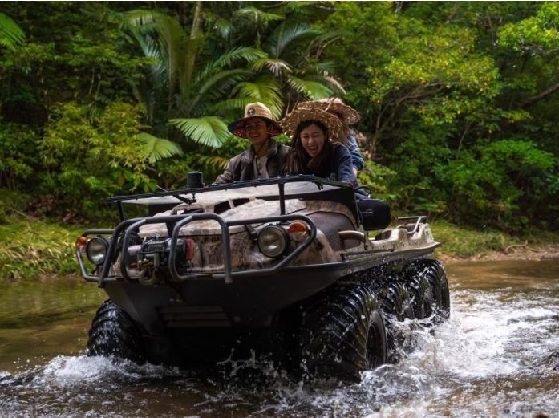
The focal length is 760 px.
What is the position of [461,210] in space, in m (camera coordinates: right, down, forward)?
(4.04, 0.04, 16.85)

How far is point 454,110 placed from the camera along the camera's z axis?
636 inches

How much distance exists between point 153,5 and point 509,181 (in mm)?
8983

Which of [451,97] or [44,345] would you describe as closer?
[44,345]

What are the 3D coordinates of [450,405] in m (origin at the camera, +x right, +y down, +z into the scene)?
(0.90, 1.03, 3.97)

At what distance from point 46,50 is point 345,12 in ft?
21.0

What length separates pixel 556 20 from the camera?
44.5 feet

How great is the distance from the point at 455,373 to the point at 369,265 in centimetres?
88

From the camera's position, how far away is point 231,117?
46.8 feet

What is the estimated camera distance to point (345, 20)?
52.4 ft

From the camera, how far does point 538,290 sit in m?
9.10

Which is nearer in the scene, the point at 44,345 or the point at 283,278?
the point at 283,278

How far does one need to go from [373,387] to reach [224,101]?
10582 mm

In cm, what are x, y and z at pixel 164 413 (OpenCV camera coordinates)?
(-61, 108, 400)

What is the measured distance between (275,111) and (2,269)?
215 inches

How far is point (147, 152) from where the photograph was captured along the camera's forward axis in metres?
12.7

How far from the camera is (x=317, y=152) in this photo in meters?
5.68

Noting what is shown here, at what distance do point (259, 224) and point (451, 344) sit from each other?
2.44 meters

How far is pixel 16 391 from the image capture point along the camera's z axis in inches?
178

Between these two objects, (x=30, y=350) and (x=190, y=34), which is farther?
(x=190, y=34)

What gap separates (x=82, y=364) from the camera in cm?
497

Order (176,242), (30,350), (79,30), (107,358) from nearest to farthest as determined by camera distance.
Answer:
(176,242) → (107,358) → (30,350) → (79,30)

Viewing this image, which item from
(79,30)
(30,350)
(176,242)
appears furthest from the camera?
(79,30)
